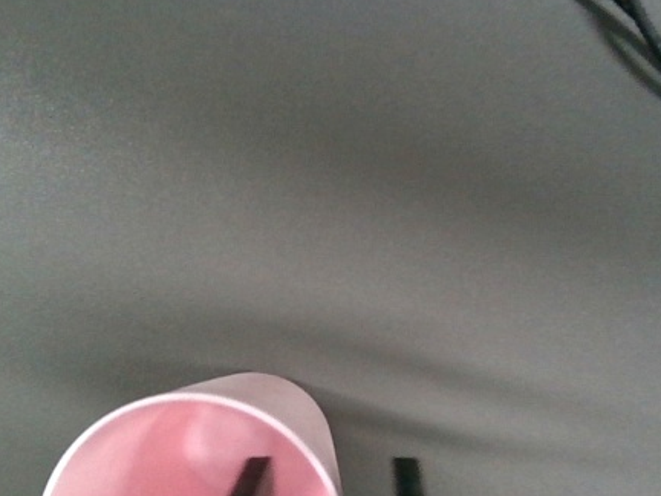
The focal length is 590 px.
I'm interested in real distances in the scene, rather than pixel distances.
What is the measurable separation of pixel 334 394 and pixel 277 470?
35 millimetres

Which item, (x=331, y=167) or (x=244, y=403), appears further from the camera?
(x=331, y=167)

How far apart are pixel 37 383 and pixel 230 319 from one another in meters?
0.079

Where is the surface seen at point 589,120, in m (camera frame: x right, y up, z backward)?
(0.097, 0.048, -0.221)

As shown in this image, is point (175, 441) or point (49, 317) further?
point (49, 317)

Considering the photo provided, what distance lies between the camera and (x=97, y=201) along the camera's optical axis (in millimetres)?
231

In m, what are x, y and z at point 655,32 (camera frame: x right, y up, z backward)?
(0.117, 0.077, -0.212)

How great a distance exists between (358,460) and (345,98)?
137 mm

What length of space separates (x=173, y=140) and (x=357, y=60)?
75 mm

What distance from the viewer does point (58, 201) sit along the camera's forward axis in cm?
23.1

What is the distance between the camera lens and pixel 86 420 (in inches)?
8.96

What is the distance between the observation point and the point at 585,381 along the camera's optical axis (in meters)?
0.217

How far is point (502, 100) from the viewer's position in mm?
223

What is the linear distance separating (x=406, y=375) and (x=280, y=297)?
0.183 ft

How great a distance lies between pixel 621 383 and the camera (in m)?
0.216

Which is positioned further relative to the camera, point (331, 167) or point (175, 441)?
point (331, 167)

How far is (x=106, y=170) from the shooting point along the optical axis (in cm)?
23.1

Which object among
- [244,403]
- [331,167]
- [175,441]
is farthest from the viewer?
[331,167]

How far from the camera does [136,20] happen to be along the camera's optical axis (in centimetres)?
23.2

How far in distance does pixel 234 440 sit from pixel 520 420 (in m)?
0.107

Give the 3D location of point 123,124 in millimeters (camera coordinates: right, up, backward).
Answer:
(-78, 46, -231)

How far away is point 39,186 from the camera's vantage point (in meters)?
0.232

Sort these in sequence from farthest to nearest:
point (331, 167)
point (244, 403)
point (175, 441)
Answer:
point (331, 167), point (175, 441), point (244, 403)
